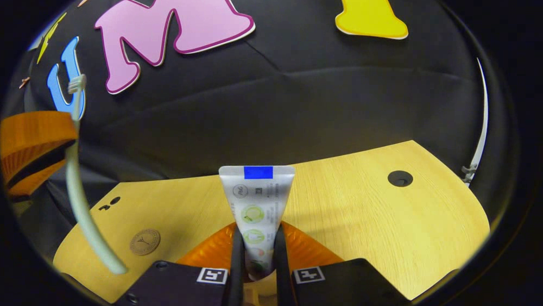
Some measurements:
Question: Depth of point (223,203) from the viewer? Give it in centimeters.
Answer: Roughly 36.3 cm from the viewpoint.

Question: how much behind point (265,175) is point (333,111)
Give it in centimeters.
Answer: The gap is 22.5 cm.

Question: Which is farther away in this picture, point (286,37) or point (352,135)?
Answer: Point (352,135) is the more distant one.

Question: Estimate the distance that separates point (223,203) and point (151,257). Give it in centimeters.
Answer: 21.7 cm

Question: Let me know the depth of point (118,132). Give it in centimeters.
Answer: It's 34.9 cm away.

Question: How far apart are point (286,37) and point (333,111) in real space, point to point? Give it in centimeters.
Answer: It comes to 18.4 cm.

